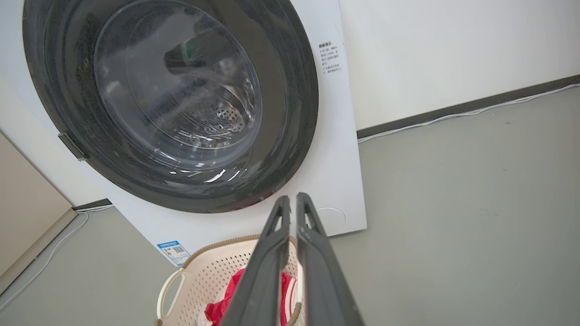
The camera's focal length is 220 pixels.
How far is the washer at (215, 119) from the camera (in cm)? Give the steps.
Real span: about 54.8 cm
Endpoints: (58, 137), (352, 104)
Span in the image = sqrt((352 - 58)^2 + (137 - 104)^2) = 296 px
Depth = focal length * real span / span in the image = 220 * 54.8 / 296 = 40.7 cm
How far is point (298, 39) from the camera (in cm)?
31.6
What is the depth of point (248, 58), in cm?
34.5
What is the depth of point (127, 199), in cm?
50.6
